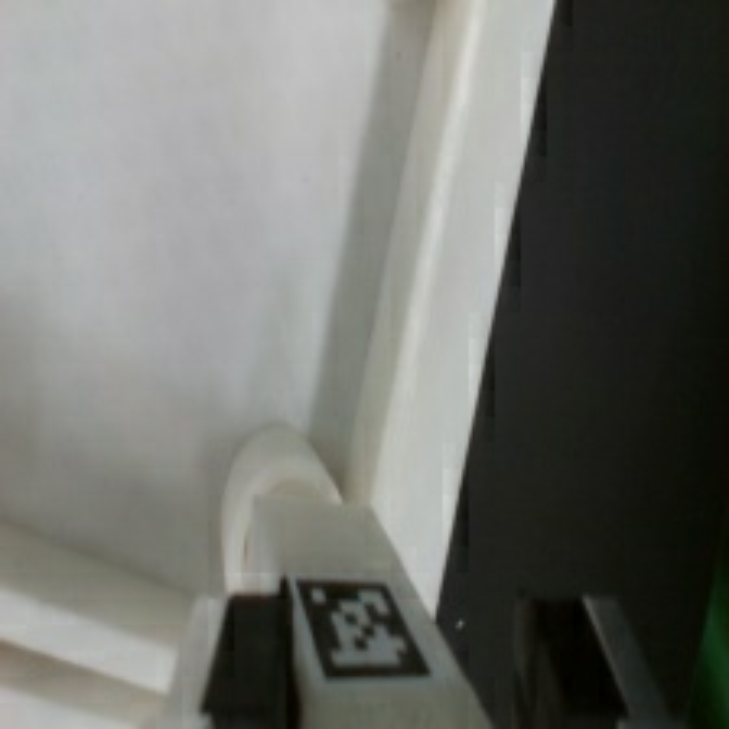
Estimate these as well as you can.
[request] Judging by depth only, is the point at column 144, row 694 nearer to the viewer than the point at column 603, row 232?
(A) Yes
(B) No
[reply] A
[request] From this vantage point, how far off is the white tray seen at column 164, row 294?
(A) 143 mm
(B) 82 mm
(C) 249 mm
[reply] A
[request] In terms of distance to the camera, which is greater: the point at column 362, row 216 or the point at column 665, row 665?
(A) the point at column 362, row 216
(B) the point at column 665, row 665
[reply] B
